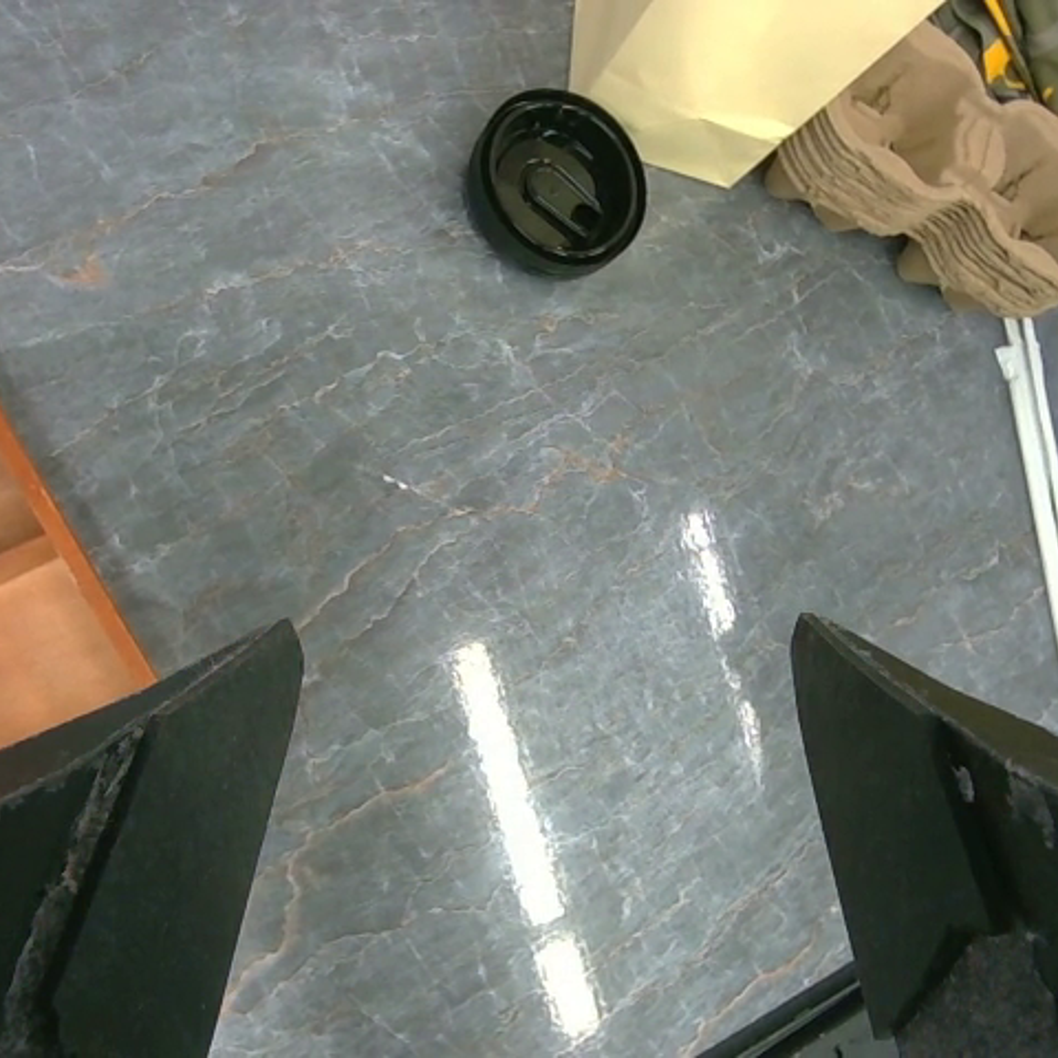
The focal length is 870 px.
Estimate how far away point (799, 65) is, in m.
0.41
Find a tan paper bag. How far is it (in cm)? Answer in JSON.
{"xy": [708, 82], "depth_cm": 41.8}
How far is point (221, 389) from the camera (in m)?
0.38
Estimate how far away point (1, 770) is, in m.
0.09
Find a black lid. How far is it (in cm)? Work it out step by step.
Location: (556, 188)
Edge pixels: (477, 141), (638, 228)
Size in pixels = √((638 − 477)² + (228 − 141)²) = 183 px
Actual size ≈ 9.0 cm
Depth = focal length × actual size / size in pixels = 870 × 9.0 / 183 = 42.8 cm
